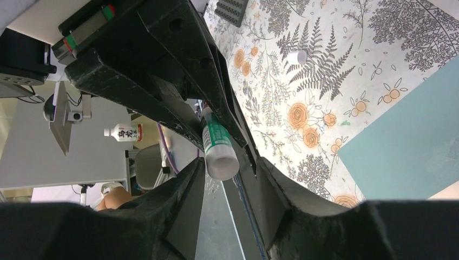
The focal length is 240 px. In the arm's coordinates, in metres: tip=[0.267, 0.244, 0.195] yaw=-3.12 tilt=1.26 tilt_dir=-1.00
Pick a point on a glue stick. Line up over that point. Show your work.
Glue stick: at (222, 163)
Spot straight below the gripper: (230, 161)
Gap right in the picture ≈ 0.005 m (measured in the arm's xy plane; from this camera angle, the point appears left of the landing spot)
Gap up in the picture ≈ -0.001 m
Picture right, in the arm's axes = (cos(yaw), sin(yaw)) = (cos(-3.12), sin(-3.12)) = (-1.000, -0.022)
Picture up, in the arm's axes = (-sin(yaw), cos(yaw)) = (0.022, -1.000)
Move = gap right × picture right + gap up × picture up = 0.005 × (-1.000, -0.022) + (-0.001) × (0.022, -1.000) = (-0.005, 0.001) m
Target = tip + move = (0.267, 0.244) + (-0.005, 0.001) = (0.262, 0.245) m
Length of the move = √((-0.005)² + 0.001²) = 0.005 m
Lined up already (within 0.02 m)? 0.005 < 0.02, so yes
